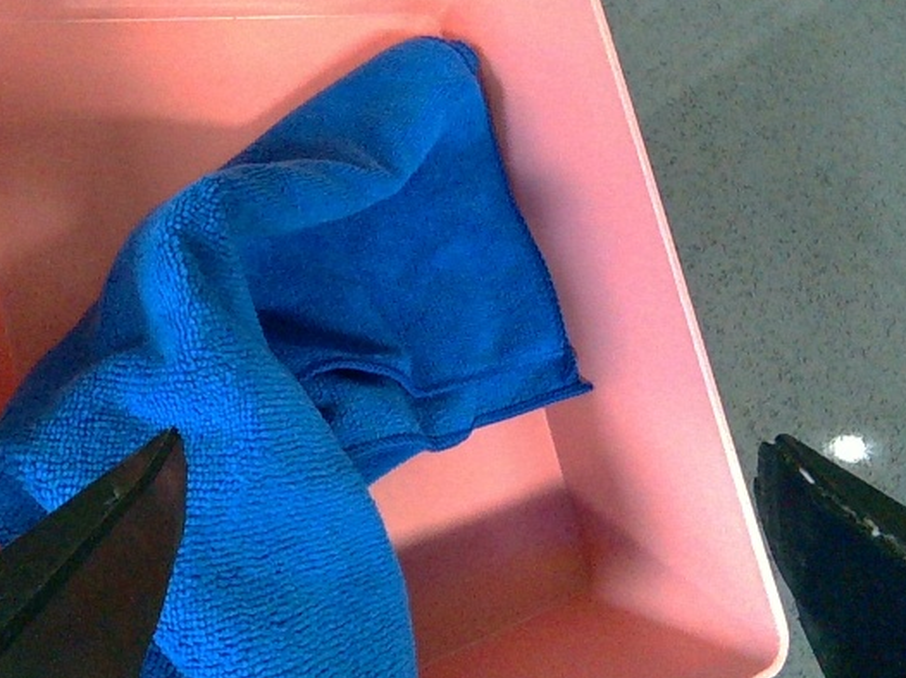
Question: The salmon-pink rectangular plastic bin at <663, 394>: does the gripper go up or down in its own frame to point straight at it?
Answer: down

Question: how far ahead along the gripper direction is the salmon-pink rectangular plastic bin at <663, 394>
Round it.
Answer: 12 cm

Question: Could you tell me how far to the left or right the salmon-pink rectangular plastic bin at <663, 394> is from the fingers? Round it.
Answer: right by 8 cm

